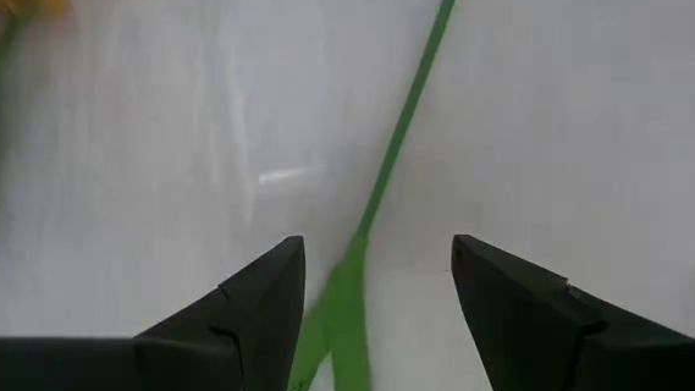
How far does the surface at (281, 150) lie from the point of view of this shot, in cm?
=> 17.8 cm.
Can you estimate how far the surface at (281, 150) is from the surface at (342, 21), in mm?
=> Roughly 64 mm.
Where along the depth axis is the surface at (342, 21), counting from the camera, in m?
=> That's 0.176 m.
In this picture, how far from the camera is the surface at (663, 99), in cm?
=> Approximately 18.0 cm.
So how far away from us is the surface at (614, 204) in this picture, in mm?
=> Around 182 mm.
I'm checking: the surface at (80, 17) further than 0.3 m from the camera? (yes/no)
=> No
